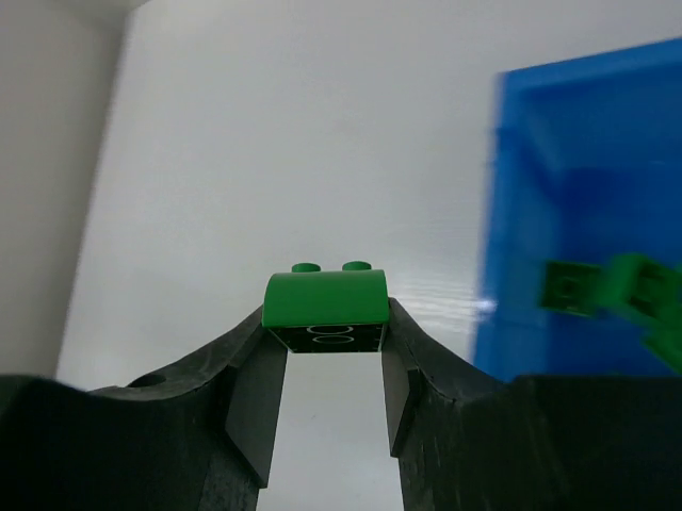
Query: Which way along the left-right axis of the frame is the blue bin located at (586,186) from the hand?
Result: right
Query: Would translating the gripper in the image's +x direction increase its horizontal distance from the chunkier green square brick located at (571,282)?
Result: no
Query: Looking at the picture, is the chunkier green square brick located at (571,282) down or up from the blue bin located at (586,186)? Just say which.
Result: down
